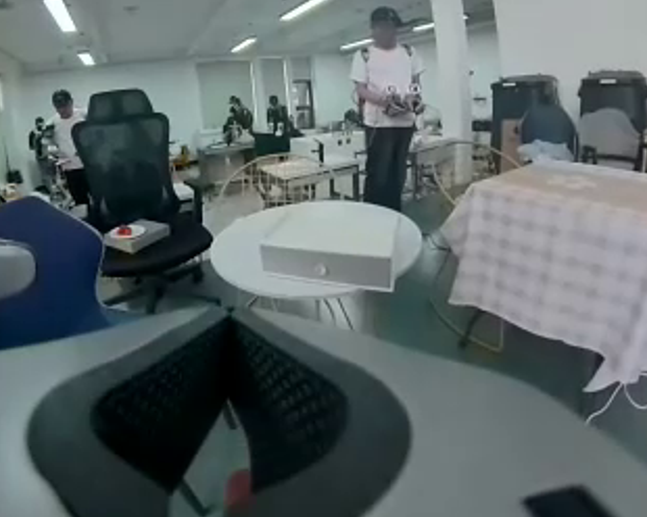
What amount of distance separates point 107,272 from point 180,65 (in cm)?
515.2

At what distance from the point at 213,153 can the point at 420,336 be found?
3.531 meters

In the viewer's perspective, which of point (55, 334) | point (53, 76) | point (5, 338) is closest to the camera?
point (5, 338)

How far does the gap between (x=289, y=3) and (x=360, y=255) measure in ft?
16.268

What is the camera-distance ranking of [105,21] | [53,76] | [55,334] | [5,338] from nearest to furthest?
[5,338]
[55,334]
[105,21]
[53,76]

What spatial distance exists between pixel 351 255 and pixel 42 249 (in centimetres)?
78.5

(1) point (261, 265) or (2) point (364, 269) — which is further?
(1) point (261, 265)

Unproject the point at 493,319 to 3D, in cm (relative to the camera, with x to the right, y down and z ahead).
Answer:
(77.2, 30.4, 148.2)

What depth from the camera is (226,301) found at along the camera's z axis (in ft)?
5.257

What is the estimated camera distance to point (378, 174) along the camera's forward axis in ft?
7.304

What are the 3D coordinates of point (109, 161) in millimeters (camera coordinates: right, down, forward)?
(-1058, -437, 1283)

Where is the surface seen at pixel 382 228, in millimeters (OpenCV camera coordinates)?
(110, -53, 599)

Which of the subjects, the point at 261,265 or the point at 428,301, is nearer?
the point at 261,265

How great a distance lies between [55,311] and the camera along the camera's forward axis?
68.4cm

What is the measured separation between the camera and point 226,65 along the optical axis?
14.749ft

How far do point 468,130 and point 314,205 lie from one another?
9.444 ft

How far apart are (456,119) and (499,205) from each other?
2503 mm

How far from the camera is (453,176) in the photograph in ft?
10.846

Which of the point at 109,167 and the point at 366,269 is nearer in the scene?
the point at 366,269

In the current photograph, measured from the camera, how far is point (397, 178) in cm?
224.6

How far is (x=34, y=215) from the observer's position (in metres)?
0.631

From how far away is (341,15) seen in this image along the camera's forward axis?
4453 mm

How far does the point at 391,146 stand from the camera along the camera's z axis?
2106 millimetres
